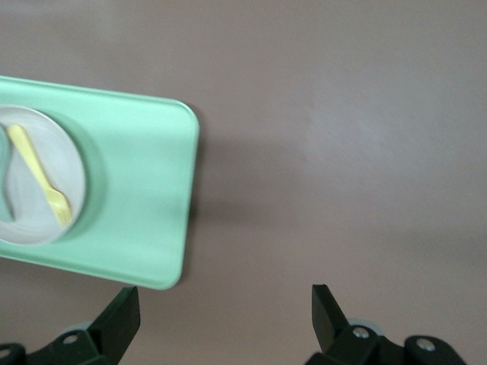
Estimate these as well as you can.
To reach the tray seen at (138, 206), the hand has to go left.
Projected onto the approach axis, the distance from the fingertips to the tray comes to 26 centimeters.
